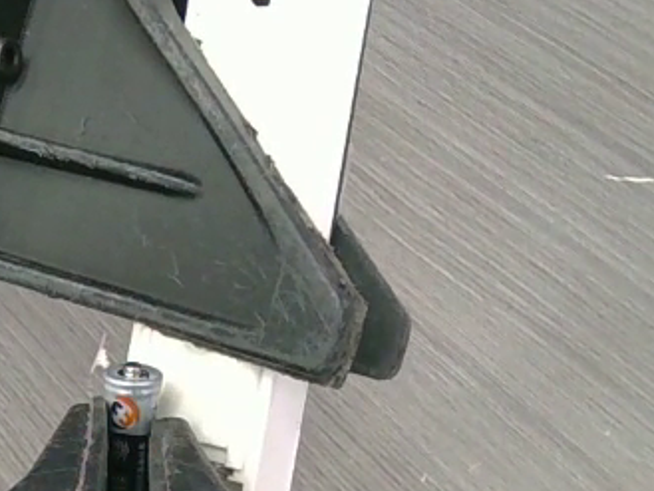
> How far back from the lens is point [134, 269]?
14.5 cm.
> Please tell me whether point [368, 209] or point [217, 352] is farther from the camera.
Point [368, 209].
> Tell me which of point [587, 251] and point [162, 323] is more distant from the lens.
Point [587, 251].
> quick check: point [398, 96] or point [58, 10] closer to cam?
Point [58, 10].
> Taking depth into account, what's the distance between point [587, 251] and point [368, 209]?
11.1 cm.
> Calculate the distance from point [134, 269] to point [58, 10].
5.1 cm.
